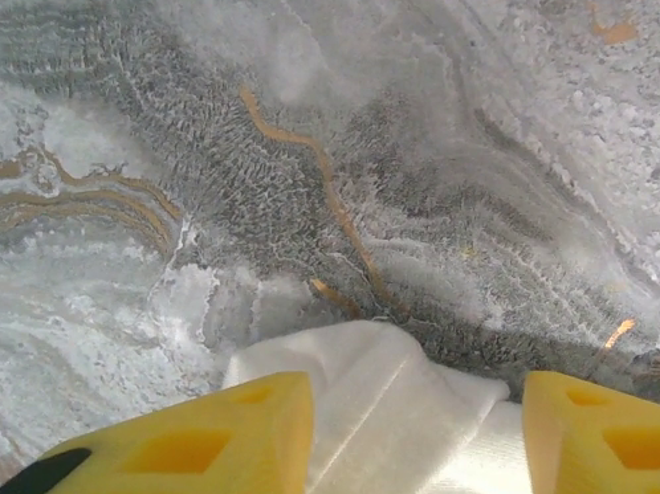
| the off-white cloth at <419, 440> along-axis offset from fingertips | 1.6 cm. |
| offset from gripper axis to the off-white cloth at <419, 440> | 0.1 cm to the right; 2.9 cm down. |
